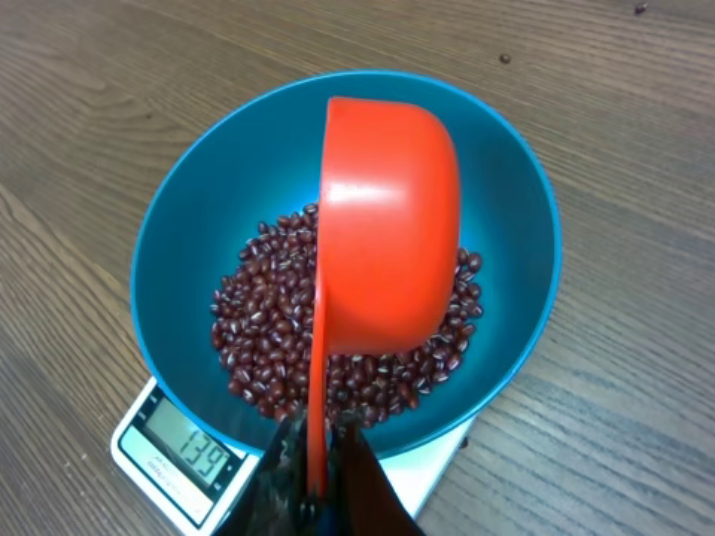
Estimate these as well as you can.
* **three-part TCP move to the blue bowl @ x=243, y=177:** left: 46 mm, up: 10 mm, forward: 169 mm
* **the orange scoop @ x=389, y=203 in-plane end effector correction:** right: 11 mm, up: 43 mm
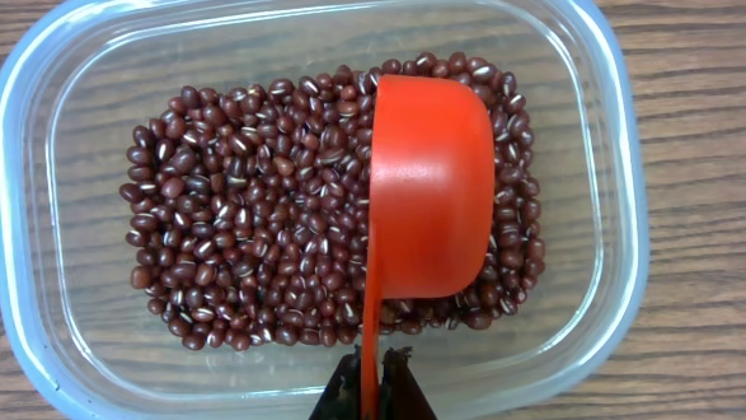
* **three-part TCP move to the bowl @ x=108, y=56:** left: 117 mm, up: 65 mm, forward: 115 mm
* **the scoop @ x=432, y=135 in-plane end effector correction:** right: 11 mm, up: 51 mm
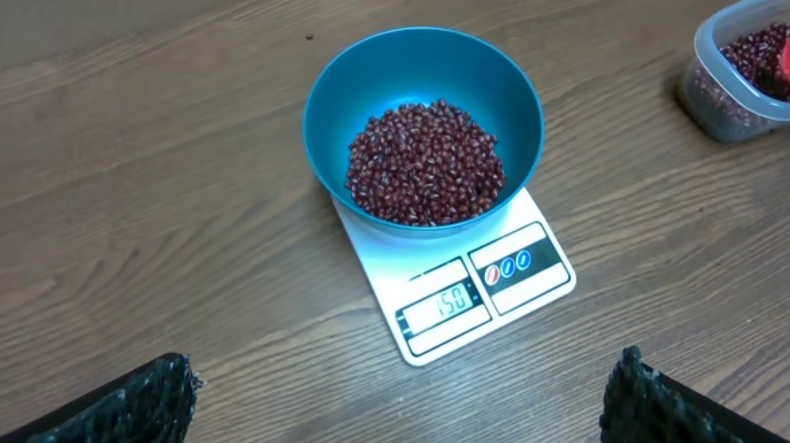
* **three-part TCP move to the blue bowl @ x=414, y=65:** right: 6 mm, up: 33 mm, forward: 308 mm
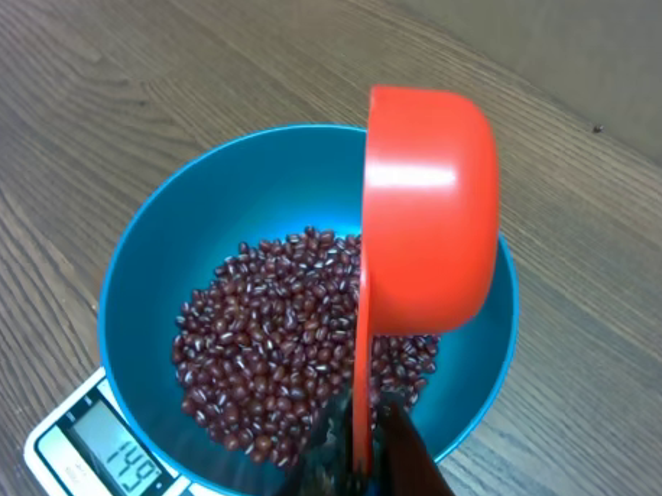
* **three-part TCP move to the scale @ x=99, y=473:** left: 136 mm, down: 123 mm, forward: 89 mm
